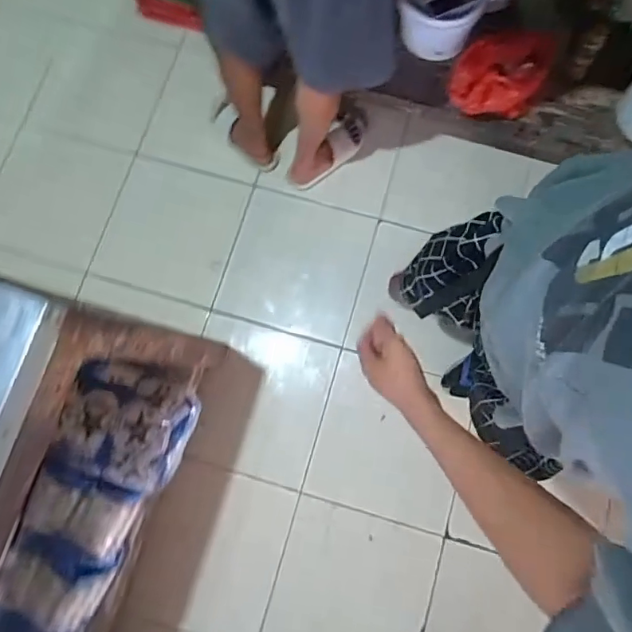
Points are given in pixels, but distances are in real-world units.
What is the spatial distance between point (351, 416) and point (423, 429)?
95.3 centimetres

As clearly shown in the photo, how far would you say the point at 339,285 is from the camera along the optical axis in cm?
153.4

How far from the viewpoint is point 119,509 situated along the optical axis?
3.962 feet

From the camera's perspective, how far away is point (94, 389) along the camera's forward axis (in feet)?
3.993

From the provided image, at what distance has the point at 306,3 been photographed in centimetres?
85.9

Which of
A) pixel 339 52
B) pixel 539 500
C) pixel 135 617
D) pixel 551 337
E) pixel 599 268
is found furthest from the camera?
pixel 135 617

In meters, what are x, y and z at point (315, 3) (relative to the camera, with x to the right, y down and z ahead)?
(0.001, -0.560, 0.860)

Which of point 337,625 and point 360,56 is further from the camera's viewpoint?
point 337,625

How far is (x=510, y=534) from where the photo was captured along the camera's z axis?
1.407ft

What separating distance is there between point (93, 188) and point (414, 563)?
149.9cm

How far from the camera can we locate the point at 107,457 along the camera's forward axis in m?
1.200

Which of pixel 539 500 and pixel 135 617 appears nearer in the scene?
pixel 539 500

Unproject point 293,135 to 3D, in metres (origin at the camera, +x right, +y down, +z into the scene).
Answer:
(-0.063, -0.558, 1.521)

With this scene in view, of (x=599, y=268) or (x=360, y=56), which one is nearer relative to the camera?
(x=599, y=268)

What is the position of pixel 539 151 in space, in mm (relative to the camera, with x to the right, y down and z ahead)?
(666, -488, 1415)

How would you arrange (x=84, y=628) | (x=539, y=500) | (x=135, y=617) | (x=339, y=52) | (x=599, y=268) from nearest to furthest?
(x=599, y=268), (x=539, y=500), (x=339, y=52), (x=84, y=628), (x=135, y=617)

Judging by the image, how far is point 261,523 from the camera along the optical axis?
147.4cm

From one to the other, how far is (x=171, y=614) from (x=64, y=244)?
3.611ft

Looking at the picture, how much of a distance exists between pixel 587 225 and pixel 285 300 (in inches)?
48.19

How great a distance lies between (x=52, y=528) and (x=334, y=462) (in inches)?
26.41

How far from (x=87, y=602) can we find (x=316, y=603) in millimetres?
568

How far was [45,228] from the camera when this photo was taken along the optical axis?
5.411ft

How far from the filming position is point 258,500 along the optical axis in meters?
1.473
